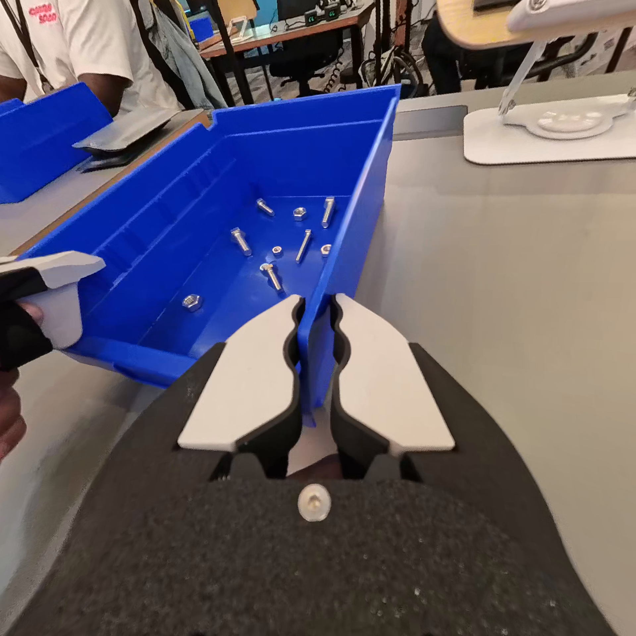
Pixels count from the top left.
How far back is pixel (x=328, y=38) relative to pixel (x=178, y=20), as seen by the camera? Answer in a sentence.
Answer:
I'd say 0.906 m.
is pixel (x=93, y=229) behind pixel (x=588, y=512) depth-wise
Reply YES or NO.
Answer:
YES
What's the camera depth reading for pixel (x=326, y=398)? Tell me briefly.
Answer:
Estimated at 0.186 m.
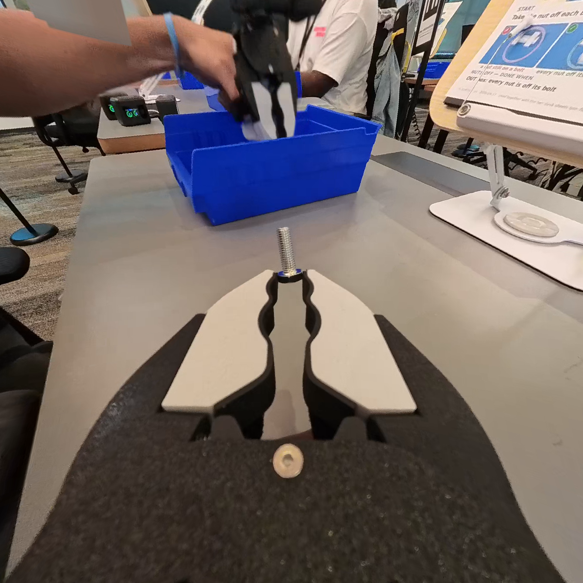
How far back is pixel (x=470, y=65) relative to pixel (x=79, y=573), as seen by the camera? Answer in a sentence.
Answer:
I'd say 0.257 m.
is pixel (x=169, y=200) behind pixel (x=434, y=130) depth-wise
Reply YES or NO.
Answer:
NO
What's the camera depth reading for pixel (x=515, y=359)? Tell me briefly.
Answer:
Estimated at 0.204 m.
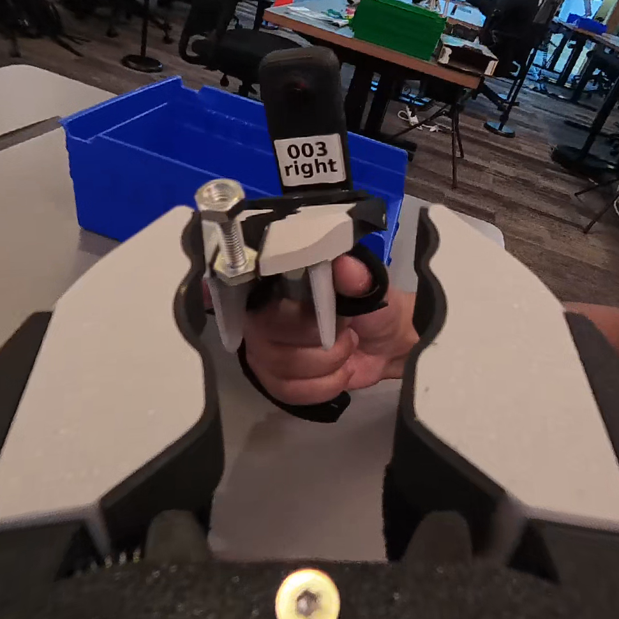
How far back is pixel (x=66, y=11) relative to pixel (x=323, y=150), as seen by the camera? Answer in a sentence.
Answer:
I'd say 3.252 m.
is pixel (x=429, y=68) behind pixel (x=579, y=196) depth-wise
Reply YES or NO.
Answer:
NO
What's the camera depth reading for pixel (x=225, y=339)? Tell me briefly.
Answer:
Estimated at 0.221 m.
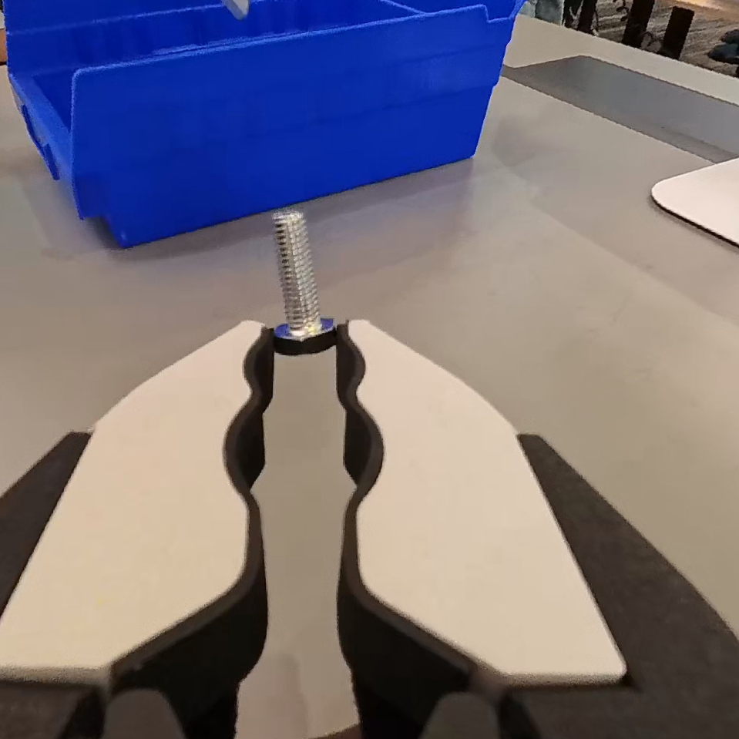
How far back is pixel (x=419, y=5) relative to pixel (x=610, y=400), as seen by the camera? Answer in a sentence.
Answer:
I'd say 0.198 m.
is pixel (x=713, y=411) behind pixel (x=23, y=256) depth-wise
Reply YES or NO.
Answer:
NO
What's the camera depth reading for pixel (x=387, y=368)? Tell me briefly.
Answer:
Estimated at 0.110 m.
